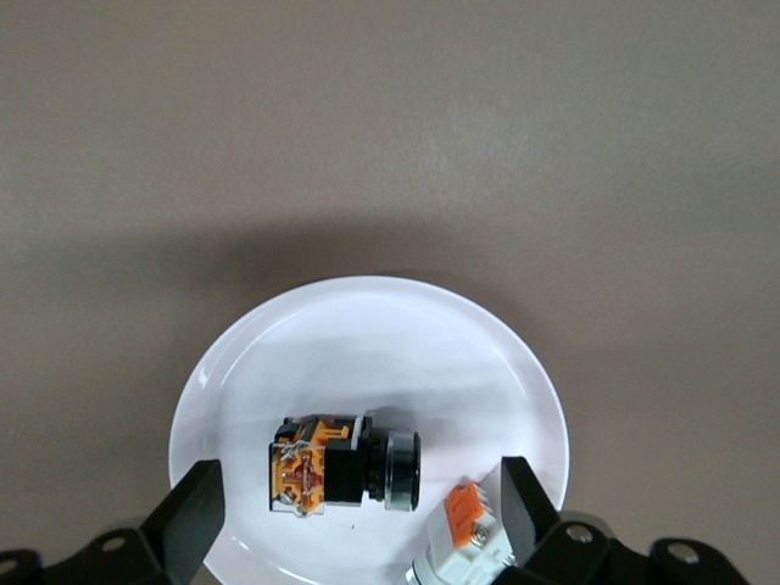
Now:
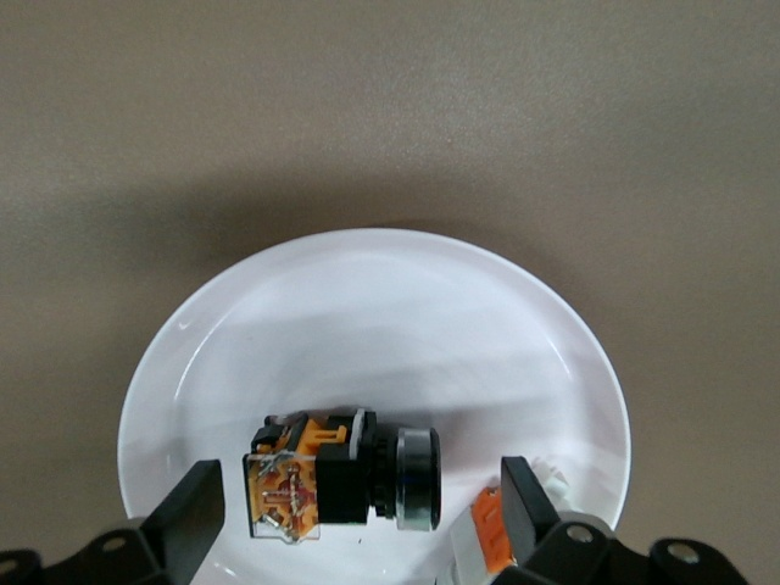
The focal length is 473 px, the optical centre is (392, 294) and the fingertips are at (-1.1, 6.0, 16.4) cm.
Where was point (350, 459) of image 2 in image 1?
[351, 449]
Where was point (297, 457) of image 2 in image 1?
[311, 446]
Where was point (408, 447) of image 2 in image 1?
[396, 446]
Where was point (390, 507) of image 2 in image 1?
[380, 491]
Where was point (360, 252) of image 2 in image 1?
[367, 293]
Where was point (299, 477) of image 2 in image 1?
[311, 462]
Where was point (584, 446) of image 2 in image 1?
[533, 452]
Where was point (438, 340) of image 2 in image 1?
[423, 362]
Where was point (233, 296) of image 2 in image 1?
[265, 323]
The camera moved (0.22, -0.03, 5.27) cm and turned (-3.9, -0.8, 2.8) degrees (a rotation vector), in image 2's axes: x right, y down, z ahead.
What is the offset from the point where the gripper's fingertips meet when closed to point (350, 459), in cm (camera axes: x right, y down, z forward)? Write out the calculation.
Match in image 1: (351, 449)
Lens distortion: small
Without the rotation = (351, 449) rotated by (3.9, 0.8, -2.8) degrees = (365, 416)
Disparity in y = 416 - 459 = -43 px
Pixels from centre = 416 - 294 = 122 px
Depth = (focal length * move down - pixels from centre * move ahead) / disparity = (473 * (-0.03) - 122 * 5.27) / (-43) = (-14.19 - 642.94) / (-43) = -657.13 / (-43) = 15.3 cm
Right of the camera = (x - centre x) * depth / focal length = (350 - 392) * 15.3 / 473 = -1.4 cm
Down from the camera = (y - centre y) * depth / focal length = (459 - 294) * 15.3 / 473 = 5.3 cm
Offset = (right, down, depth) - fingertips = (-1.4, 5.3, 15.3) - (-1.1, 6.0, 16.4) = (-0.3, -0.7, -1.1) cm
If I closed now, would that point be between the fingertips? yes
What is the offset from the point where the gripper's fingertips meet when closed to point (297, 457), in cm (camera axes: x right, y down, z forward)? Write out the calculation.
Match in image 1: (311, 446)
Lens distortion: small
Without the rotation = (311, 446) rotated by (3.9, 0.8, -2.8) degrees = (326, 414)
Disparity in y = 414 - 457 = -43 px
Pixels from centre = 414 - 294 = 120 px
Depth = (focal length * move down - pixels from centre * move ahead) / disparity = (473 * (-0.03) - 120 * 5.27) / (-43) = (-14.19 - 632.4) / (-43) = -646.59 / (-43) = 15.0 cm
Right of the camera = (x - centre x) * depth / focal length = (297 - 392) * 15.0 / 473 = -3.0 cm
Down from the camera = (y - centre y) * depth / focal length = (457 - 294) * 15.0 / 473 = 5.2 cm
Offset = (right, down, depth) - fingertips = (-3.0, 5.2, 15.0) - (-1.1, 6.0, 16.4) = (-1.9, -0.8, -1.4) cm
If I closed now, would that point be between the fingertips? yes
